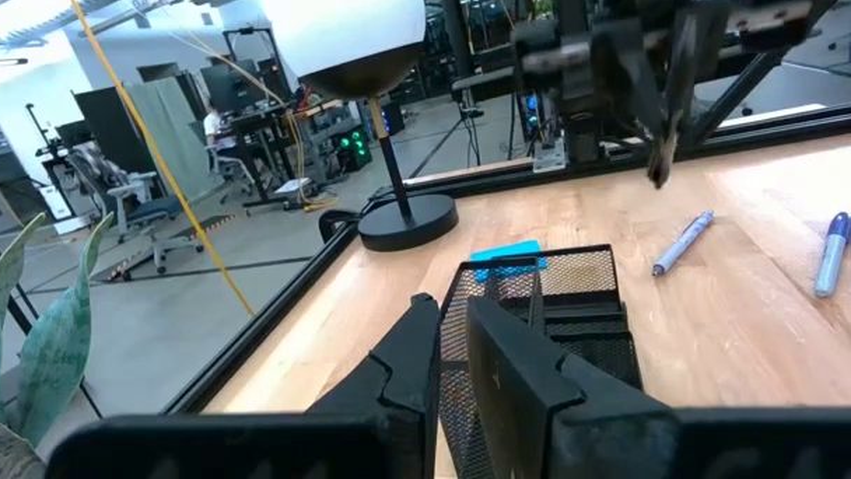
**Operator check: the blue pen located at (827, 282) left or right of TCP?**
Right

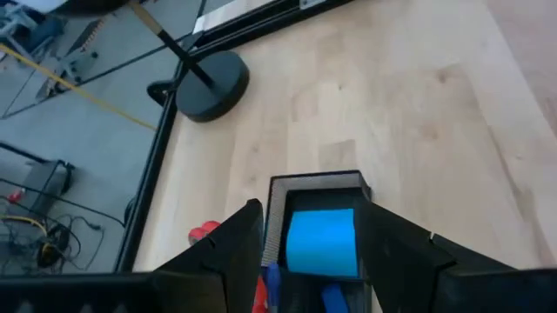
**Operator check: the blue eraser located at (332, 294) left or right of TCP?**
Right

